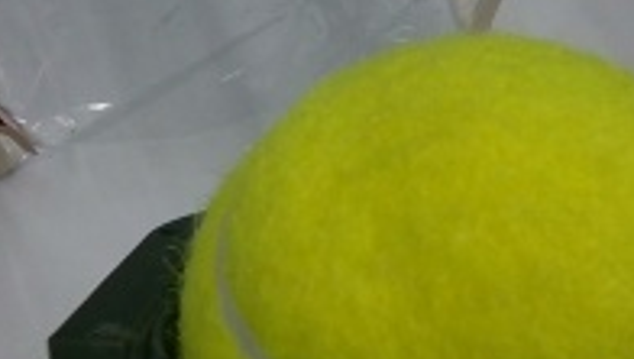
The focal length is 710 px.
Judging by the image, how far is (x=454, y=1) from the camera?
34.9 cm

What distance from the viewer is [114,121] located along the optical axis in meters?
0.308

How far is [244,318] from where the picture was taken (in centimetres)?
6.7

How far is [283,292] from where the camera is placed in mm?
65

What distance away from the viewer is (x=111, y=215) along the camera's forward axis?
0.292m

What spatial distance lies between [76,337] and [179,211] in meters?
0.227

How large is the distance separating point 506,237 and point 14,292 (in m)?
0.256

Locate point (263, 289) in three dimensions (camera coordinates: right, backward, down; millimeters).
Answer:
(-5, -66, 10)

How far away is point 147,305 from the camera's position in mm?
76

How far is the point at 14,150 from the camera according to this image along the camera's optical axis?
0.961ft

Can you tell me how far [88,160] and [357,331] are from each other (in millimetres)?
259

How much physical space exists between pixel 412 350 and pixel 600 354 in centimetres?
1.6

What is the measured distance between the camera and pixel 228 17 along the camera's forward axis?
0.334 metres

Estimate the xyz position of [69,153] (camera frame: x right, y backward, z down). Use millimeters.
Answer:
(-99, -301, -10)

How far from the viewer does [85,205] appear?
0.293 m

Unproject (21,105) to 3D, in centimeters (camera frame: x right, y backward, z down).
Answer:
(-12.0, -30.7, -3.0)
